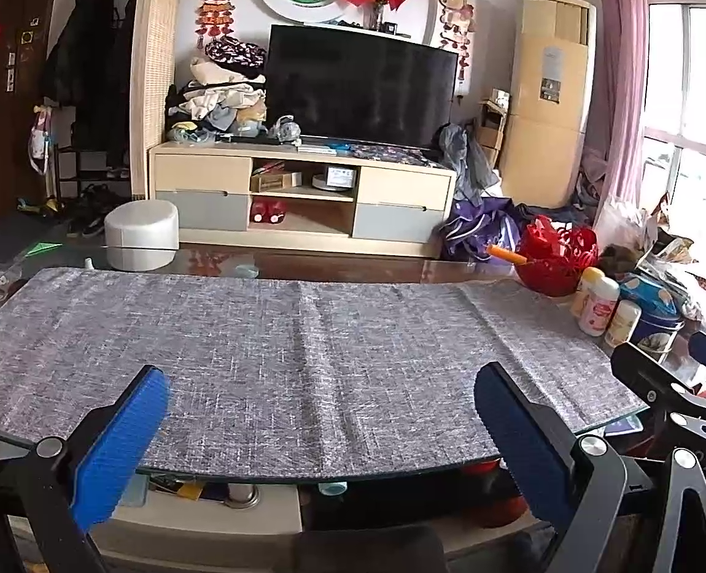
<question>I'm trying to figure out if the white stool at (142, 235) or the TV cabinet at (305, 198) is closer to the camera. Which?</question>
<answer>the white stool</answer>
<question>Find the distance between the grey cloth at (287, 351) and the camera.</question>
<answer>48 cm</answer>
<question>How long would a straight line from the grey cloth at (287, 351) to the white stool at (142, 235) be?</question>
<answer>104 cm</answer>
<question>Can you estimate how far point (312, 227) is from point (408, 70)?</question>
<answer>108 cm</answer>
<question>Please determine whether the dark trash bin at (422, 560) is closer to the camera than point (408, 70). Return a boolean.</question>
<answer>true</answer>
